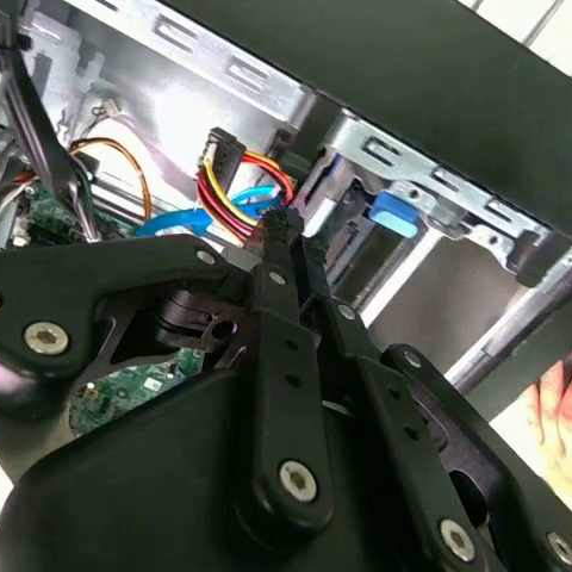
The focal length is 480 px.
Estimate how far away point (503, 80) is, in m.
0.13
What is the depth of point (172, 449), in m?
0.07
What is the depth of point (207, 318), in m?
0.11
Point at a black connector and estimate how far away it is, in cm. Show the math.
Location: (224, 151)
Opposite edges: (204, 151), (239, 166)
Span in pixels = √((239 - 204)² + (166 - 151)²) = 38 px
Physical span ≈ 1.5 cm
Depth = focal length × physical span / span in pixels = 480 × 1.5 / 38 = 18.9 cm
